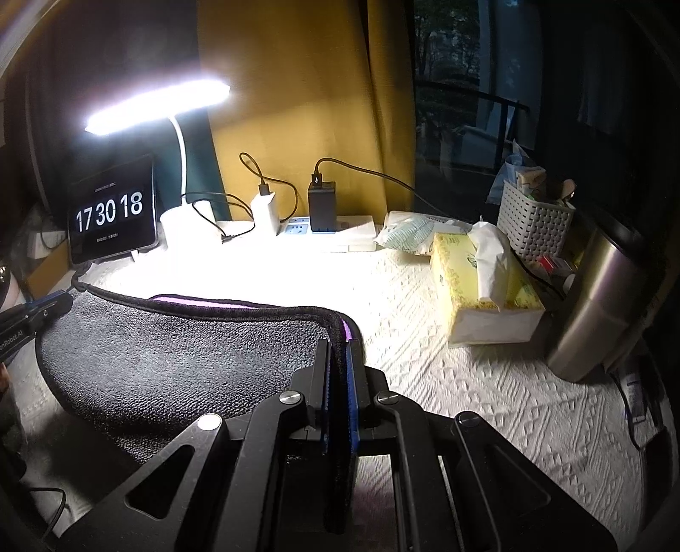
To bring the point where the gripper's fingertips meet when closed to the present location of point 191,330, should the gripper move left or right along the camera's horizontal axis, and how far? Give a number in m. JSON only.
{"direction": "left", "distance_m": 0.103}

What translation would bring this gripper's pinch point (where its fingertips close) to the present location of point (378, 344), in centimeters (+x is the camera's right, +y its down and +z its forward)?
(4.0, 3.0, 12.4)

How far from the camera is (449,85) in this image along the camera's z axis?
1354 mm

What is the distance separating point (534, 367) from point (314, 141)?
39.8 cm

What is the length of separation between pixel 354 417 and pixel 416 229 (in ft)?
0.939

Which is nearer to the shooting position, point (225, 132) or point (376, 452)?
point (376, 452)

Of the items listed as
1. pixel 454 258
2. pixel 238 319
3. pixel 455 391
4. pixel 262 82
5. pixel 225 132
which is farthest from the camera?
pixel 225 132

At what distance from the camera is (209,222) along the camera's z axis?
0.386 meters

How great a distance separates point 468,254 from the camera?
240 millimetres

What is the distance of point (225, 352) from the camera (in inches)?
5.74

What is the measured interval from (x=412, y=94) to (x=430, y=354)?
34.4 centimetres

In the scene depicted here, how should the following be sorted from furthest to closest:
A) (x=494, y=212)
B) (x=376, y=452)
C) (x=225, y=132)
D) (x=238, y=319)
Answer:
(x=494, y=212)
(x=225, y=132)
(x=238, y=319)
(x=376, y=452)

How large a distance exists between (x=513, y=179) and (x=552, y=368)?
26.6cm

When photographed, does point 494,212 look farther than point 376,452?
Yes

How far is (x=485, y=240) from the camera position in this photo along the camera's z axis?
0.222m

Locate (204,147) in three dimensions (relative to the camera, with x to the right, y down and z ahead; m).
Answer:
(-0.231, -0.227, 0.373)

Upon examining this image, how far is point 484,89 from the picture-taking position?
1404mm

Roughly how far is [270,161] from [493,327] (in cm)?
37.5

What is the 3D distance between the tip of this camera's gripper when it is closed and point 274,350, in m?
0.040

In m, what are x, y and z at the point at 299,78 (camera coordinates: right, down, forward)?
(-0.049, -0.264, 0.271)

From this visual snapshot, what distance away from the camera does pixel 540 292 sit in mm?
264

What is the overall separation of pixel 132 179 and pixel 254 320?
0.449 meters

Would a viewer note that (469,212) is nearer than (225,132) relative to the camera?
No

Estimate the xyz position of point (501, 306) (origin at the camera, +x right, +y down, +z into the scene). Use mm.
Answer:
(134, 24, 183)

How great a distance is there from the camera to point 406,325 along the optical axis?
0.886 feet

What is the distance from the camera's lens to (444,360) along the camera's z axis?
9.08 inches

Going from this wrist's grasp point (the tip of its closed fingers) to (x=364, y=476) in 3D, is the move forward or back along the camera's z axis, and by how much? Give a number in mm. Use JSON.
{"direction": "forward", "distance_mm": 22}
